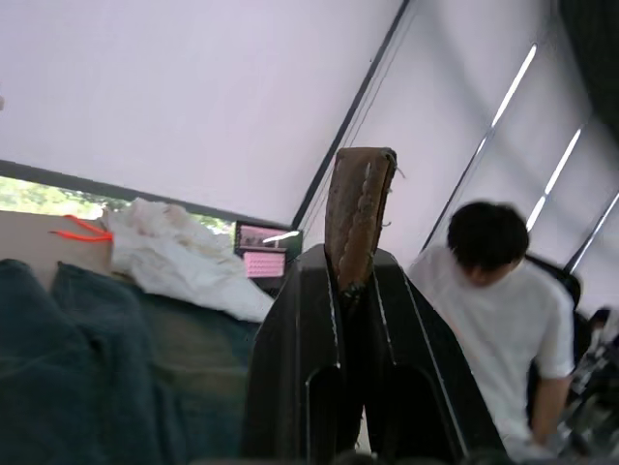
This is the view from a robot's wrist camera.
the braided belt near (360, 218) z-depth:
72 mm.
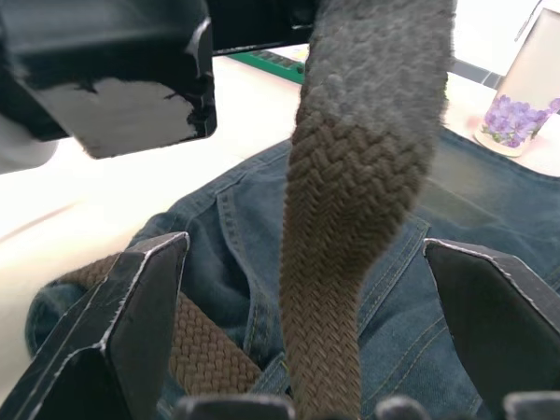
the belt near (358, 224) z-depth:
71 mm.
